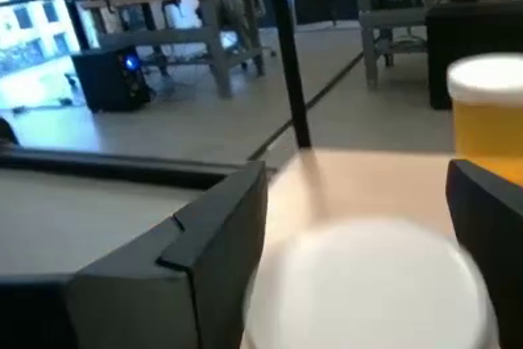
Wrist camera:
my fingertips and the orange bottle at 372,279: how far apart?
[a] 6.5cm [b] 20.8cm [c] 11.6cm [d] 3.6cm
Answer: [d]
